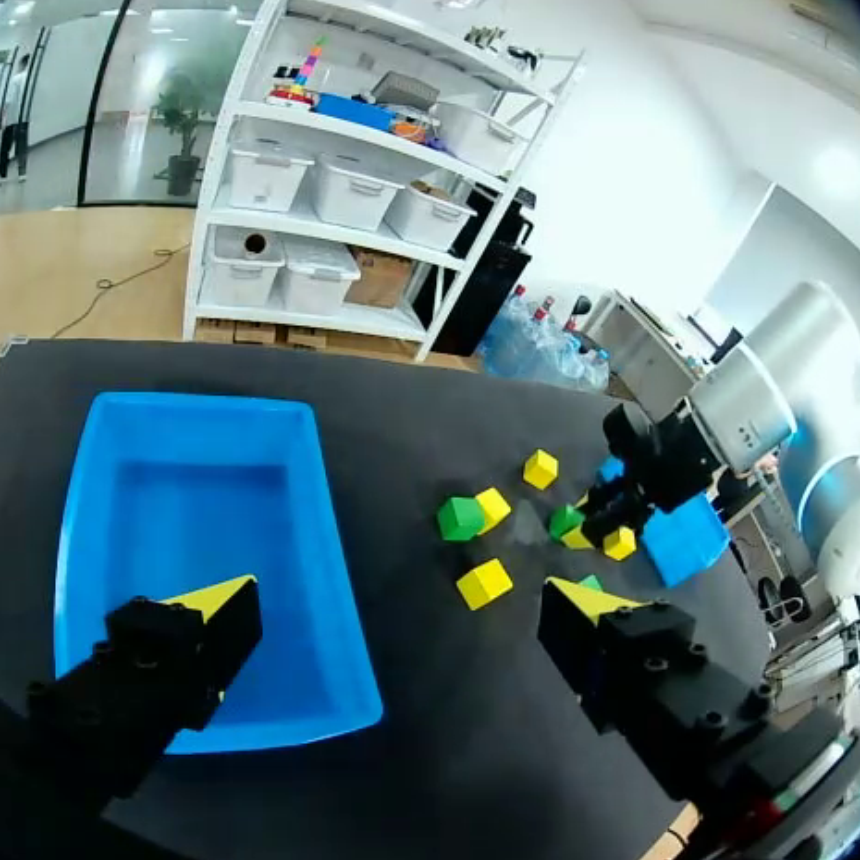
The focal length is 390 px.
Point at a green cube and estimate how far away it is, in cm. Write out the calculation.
Position in the image: (461, 516)
Edges: (437, 519), (483, 519)
Apparent span = 483 − 437 = 46 px
Physical span ≈ 4.2 cm
Distance from the camera = focal length × physical span / apparent span = 390 × 4.2 / 46 = 35.6 cm
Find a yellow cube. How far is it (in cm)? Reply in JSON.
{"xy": [485, 581], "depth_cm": 30.2}
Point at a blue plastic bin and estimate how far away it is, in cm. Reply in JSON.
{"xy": [193, 489], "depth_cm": 27.9}
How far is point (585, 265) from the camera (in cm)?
218.6
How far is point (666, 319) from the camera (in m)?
2.612
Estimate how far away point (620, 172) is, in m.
1.681
